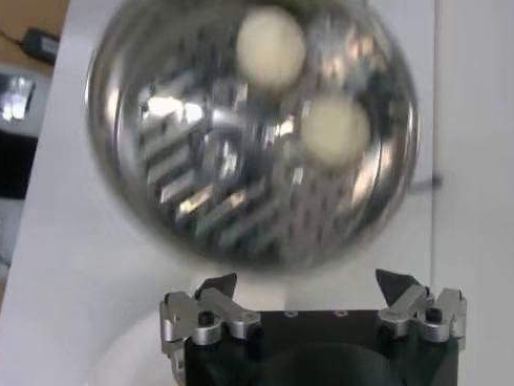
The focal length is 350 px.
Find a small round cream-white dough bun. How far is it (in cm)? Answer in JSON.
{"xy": [272, 40], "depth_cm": 33.8}
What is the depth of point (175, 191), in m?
0.348
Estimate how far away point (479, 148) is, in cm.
59.5
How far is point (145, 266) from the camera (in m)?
0.467
